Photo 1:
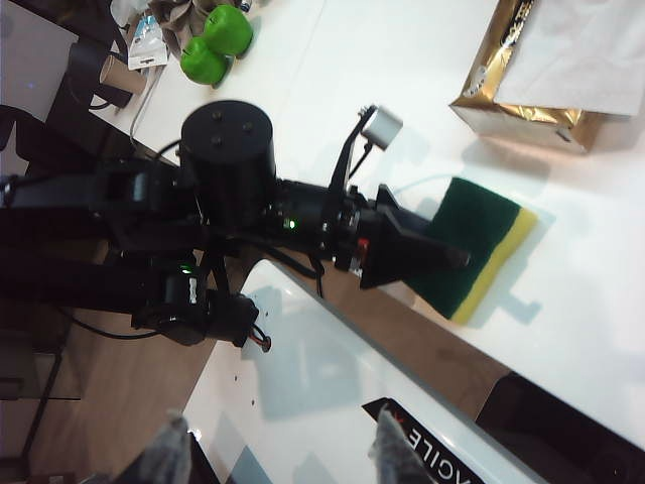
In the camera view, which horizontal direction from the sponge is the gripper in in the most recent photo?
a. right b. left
b
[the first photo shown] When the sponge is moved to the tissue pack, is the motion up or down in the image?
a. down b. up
b
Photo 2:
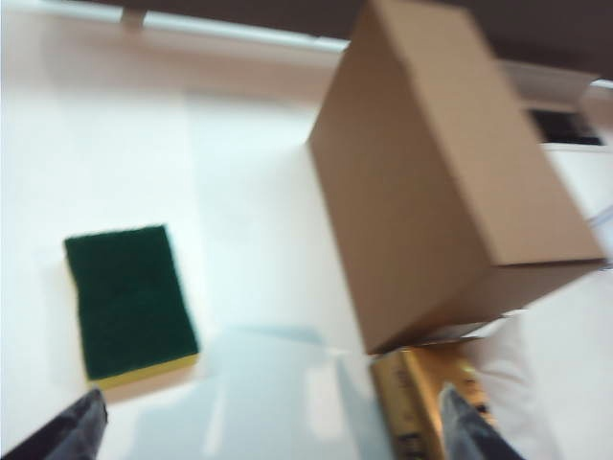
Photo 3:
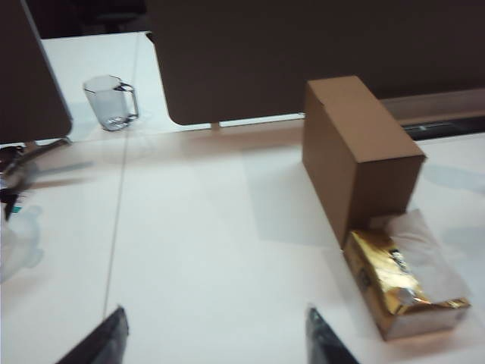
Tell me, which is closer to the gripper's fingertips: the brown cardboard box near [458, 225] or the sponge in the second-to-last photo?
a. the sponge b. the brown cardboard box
b
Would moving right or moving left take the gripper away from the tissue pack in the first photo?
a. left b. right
a
